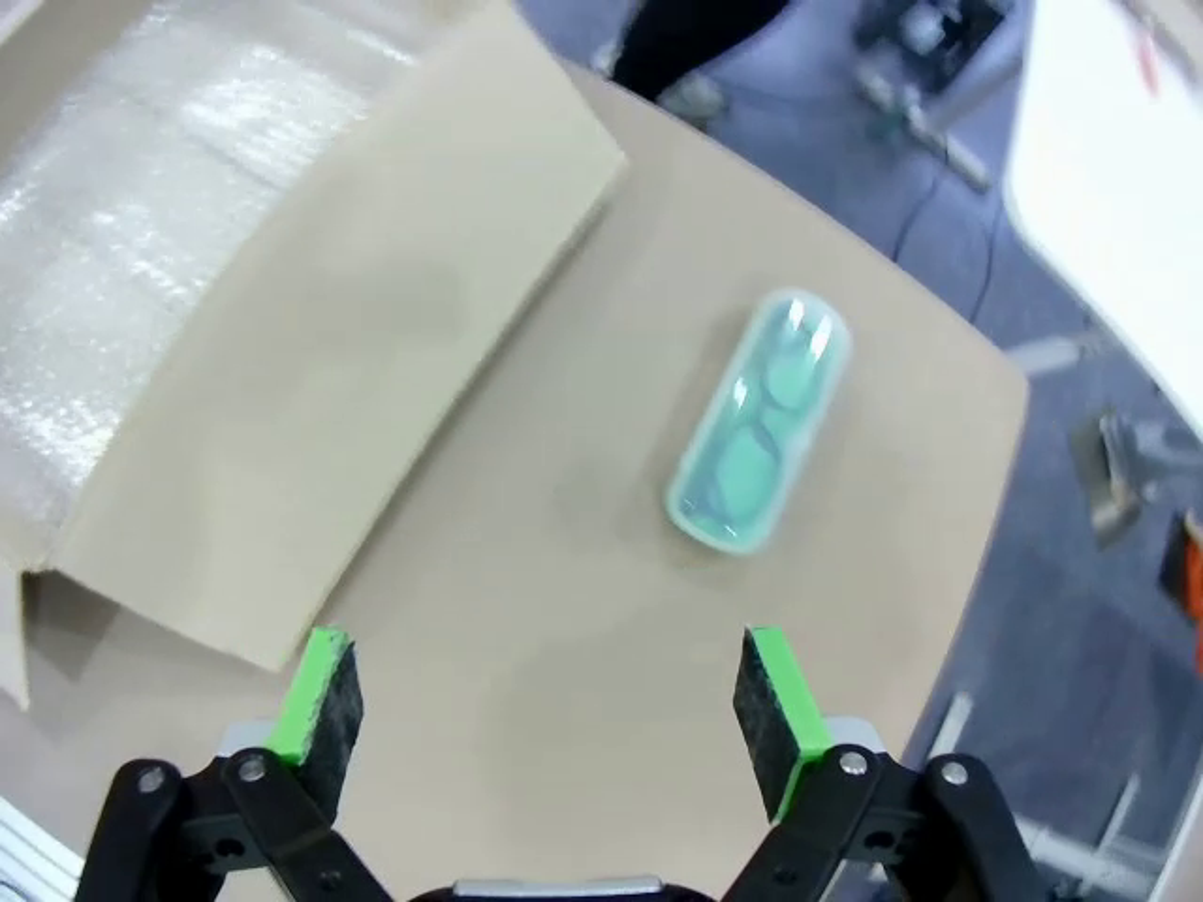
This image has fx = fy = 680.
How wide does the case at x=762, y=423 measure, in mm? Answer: Looks like 63 millimetres.
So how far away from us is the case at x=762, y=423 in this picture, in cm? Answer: 37.6 centimetres or so.
